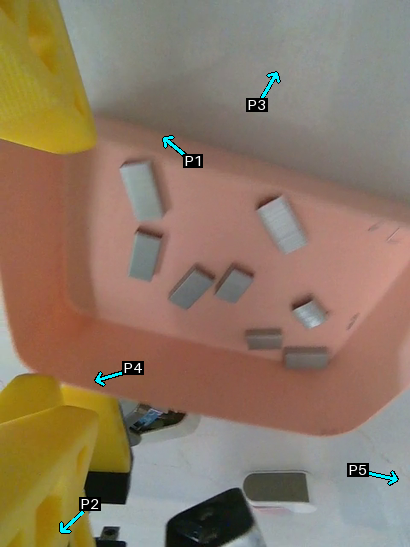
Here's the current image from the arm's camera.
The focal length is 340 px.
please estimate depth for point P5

~11.9 inches.

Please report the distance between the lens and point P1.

~5.3 inches.

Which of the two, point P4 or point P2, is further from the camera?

Point P4.

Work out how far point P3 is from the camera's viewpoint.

~4.7 inches.

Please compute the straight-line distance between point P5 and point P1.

~13.8 inches.

